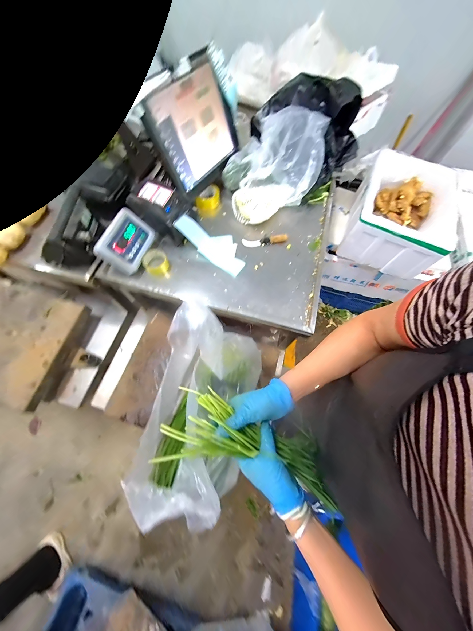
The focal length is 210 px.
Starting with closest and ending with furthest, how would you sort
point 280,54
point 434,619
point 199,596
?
point 434,619
point 280,54
point 199,596

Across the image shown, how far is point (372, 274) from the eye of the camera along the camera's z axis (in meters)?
1.08

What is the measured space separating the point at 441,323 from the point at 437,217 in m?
1.26

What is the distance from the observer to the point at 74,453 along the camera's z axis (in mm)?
1169

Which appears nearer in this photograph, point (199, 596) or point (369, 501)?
point (369, 501)

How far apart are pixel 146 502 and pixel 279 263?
2.611ft

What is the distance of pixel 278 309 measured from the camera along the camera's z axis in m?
0.73

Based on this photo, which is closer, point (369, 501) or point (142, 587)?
point (369, 501)

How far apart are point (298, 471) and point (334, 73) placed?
5.036 ft

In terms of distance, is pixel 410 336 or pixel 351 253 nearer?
pixel 410 336

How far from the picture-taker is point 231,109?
0.86 meters

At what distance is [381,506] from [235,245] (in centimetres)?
80.1

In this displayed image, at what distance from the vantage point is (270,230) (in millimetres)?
904

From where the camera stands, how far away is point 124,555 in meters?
1.05

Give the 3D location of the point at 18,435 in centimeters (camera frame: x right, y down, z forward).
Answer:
(-126.7, 69.3, 120.5)

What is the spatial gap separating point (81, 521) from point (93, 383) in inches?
31.05

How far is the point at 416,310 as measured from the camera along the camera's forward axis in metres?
0.25

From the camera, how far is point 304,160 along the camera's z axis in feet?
2.92

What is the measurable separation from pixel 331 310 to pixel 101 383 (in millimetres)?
1533

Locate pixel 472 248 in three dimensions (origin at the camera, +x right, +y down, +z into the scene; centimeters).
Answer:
(123.0, -35.2, 108.5)

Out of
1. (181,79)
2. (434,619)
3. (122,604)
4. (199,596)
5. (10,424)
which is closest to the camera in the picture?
(434,619)

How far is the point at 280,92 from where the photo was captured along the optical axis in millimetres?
876

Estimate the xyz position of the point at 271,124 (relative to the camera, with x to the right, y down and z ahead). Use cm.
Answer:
(13.7, -73.9, 80.3)
